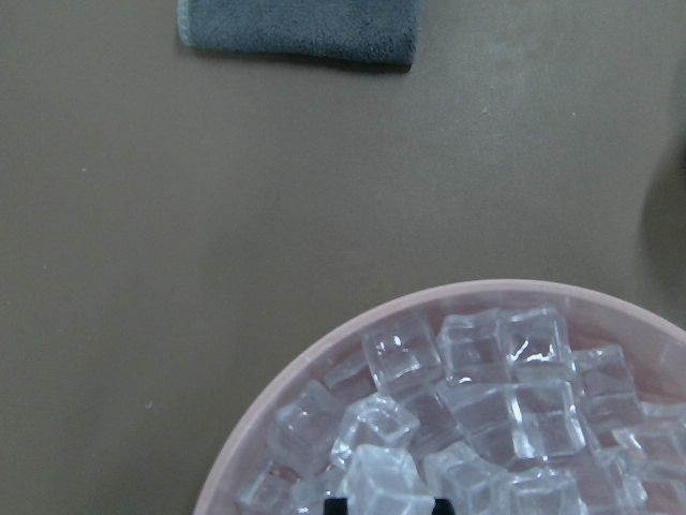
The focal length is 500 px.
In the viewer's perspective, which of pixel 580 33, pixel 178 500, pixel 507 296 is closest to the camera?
pixel 507 296

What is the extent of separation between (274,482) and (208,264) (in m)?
0.12

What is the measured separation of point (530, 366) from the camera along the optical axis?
175mm

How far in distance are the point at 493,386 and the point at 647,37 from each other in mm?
216

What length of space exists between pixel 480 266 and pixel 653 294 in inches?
3.49

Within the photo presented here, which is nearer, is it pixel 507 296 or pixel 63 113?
pixel 507 296

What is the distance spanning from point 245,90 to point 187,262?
0.312ft

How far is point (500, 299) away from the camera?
0.17m

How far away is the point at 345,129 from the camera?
0.851 feet

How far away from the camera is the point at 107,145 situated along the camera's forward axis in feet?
0.85

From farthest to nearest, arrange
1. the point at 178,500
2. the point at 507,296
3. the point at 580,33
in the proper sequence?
the point at 580,33 > the point at 178,500 > the point at 507,296

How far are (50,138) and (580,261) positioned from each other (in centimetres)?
28.2

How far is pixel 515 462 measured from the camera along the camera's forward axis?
0.17 metres

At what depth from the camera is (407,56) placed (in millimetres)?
253

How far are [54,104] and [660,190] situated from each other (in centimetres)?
32.0

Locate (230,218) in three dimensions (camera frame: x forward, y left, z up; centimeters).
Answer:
(25.5, 5.8, 1.9)

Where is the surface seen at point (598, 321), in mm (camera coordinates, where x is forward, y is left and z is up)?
(170, -87, -22)

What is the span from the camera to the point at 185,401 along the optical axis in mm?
247

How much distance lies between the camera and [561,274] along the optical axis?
0.829ft

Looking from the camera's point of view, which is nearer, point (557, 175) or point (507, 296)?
point (507, 296)

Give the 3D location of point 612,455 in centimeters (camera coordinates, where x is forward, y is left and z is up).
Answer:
(18.0, -9.8, -7.3)

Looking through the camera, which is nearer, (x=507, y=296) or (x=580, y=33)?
(x=507, y=296)

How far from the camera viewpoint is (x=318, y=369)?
0.17m
